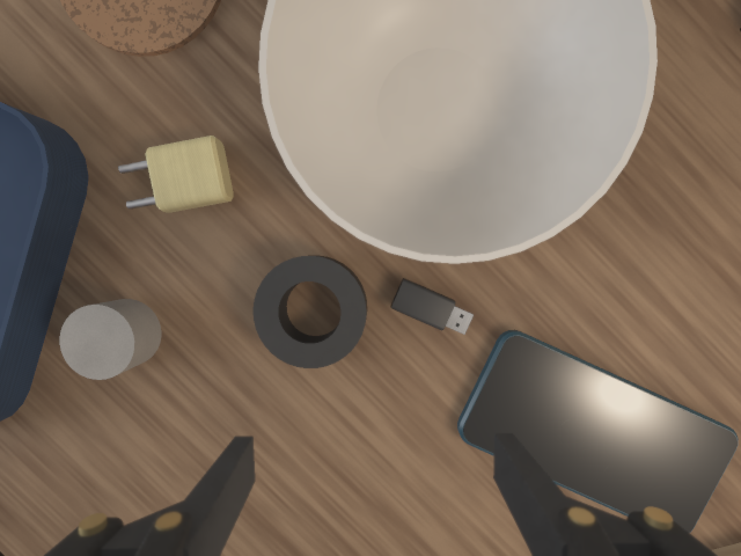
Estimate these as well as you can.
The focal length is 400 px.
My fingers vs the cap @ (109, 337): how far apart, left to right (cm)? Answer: left: 13.2 cm
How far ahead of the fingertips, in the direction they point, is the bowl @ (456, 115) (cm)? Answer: 10.7 cm
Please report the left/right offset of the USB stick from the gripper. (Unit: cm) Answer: right: 3.0 cm
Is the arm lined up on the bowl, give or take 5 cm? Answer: nope
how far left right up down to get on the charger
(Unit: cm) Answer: left: 9.6 cm, then up: 9.5 cm
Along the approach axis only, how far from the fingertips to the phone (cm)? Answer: 9.3 cm
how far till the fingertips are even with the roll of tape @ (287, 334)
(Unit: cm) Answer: 8.8 cm
